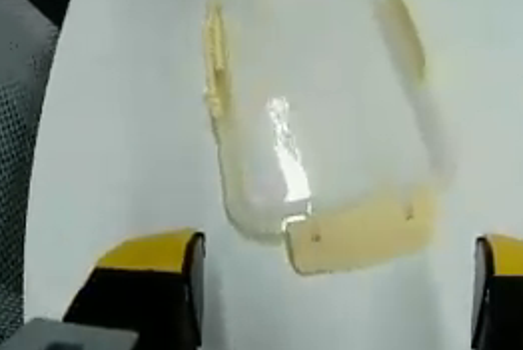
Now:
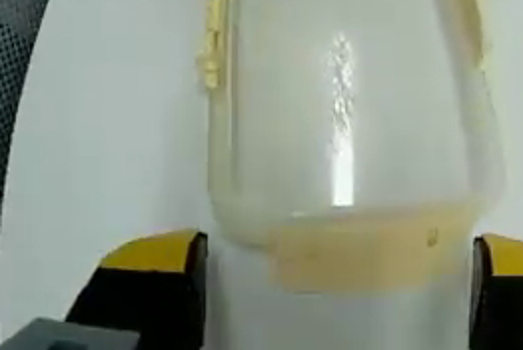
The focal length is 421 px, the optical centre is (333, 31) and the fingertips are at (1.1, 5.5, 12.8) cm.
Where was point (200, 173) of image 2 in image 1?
[216, 188]
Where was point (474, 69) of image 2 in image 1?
[420, 86]
